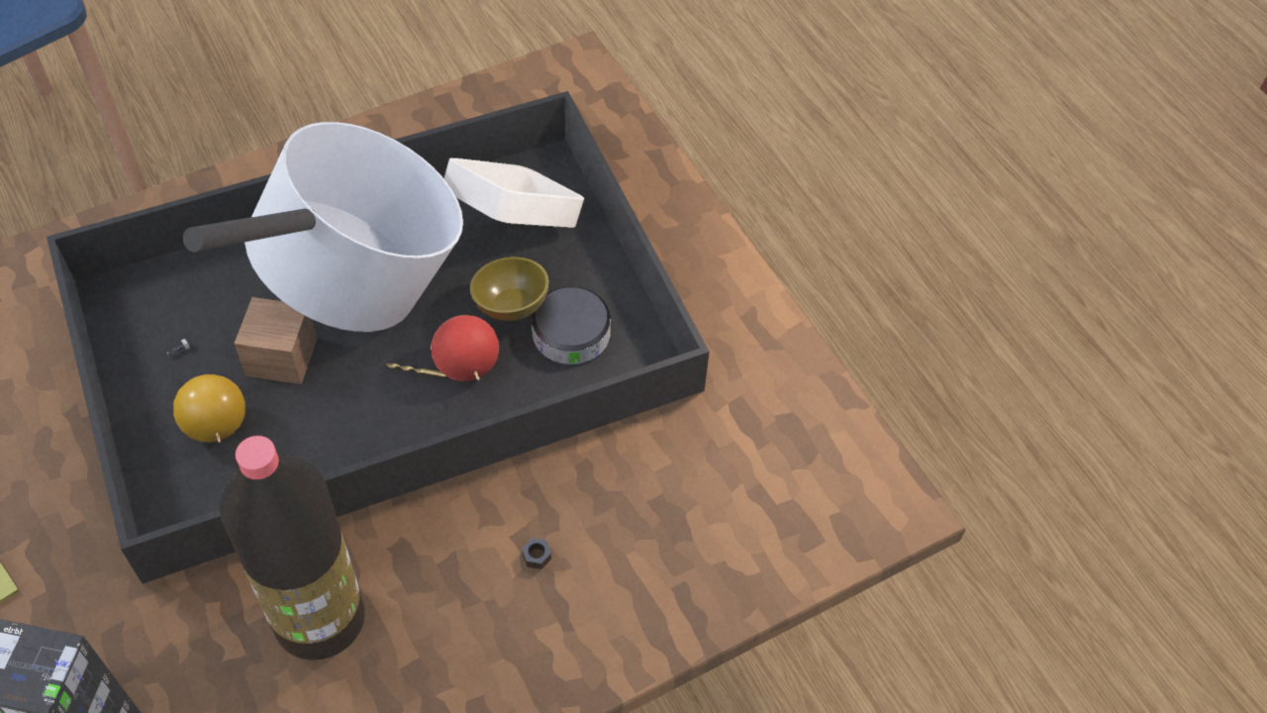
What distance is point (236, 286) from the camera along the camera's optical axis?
1553mm

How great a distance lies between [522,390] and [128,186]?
1304mm

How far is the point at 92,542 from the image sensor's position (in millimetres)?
1376

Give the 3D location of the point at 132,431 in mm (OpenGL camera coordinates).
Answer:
(-520, -77, -1444)

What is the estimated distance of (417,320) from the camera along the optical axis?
5.033ft

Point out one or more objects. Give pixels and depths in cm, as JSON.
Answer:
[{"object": "tray", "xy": [513, 202], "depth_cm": 148.7}]

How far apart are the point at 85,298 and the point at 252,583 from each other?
1.660ft

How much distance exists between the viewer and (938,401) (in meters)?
2.267

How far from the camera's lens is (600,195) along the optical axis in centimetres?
162.0

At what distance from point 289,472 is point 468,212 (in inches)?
22.85

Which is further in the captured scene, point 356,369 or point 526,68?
point 526,68

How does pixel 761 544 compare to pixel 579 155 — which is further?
pixel 579 155

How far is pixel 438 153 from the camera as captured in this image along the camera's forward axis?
162.4 centimetres

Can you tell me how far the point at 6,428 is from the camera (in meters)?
1.446

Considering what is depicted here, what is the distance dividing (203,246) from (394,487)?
32.1 centimetres

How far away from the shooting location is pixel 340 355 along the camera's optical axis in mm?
1505

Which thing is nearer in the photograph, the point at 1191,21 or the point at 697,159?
the point at 697,159

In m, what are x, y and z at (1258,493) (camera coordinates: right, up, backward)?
(0.981, -0.215, -2.187)
